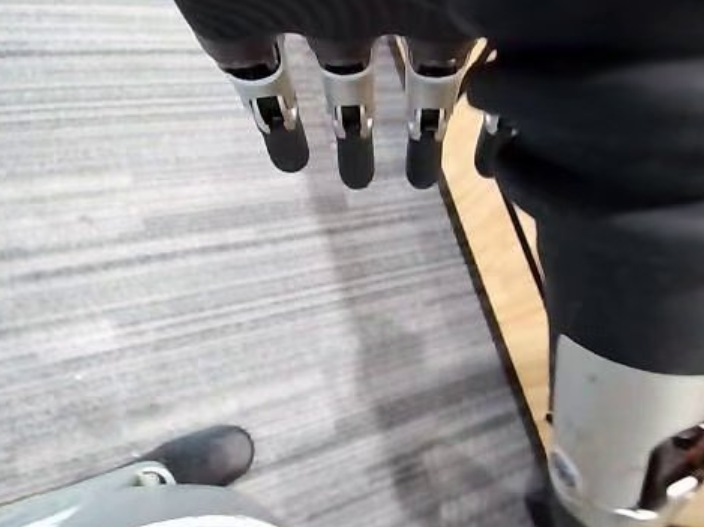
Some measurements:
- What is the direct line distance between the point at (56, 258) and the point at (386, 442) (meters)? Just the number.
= 0.465
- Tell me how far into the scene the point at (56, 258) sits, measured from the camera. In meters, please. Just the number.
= 0.583
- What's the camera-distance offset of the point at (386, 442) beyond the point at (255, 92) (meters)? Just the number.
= 0.462
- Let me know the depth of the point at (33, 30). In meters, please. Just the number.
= 0.668
